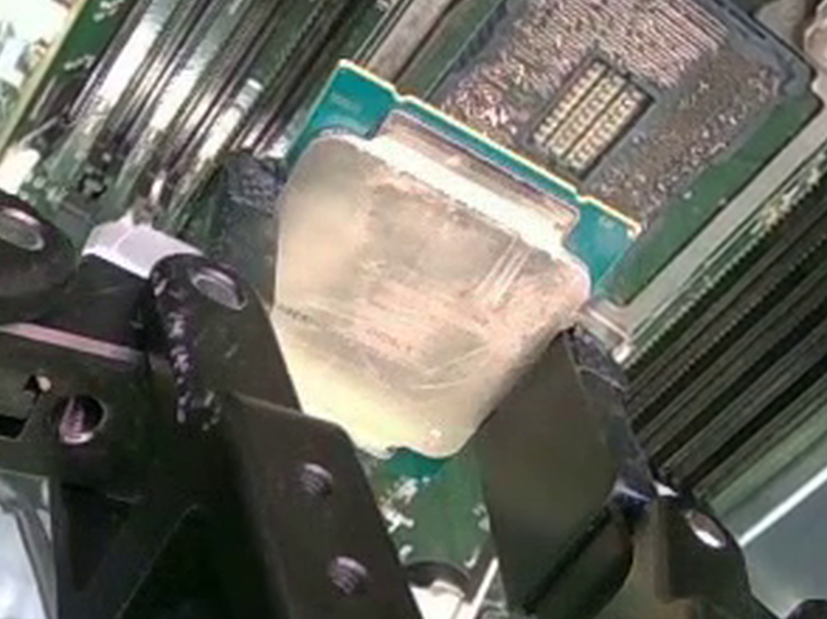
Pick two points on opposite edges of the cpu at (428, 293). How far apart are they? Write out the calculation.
Physical size ≈ 4.0 cm
Edges: (277, 205), (532, 354)
Size in pixels = √((532 - 277)² + (354 - 205)²) = 295 px
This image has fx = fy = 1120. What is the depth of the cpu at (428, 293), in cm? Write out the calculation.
Distance = focal length × physical size / size in pixels = 1120 × 4.0 / 295 = 15.2 cm
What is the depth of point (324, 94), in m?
0.13
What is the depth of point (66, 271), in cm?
10.7
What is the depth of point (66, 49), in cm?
16.5
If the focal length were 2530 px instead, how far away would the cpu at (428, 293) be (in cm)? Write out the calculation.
Distance = focal length × physical size / size in pixels = 2530 × 4.0 / 295 = 34.3 cm
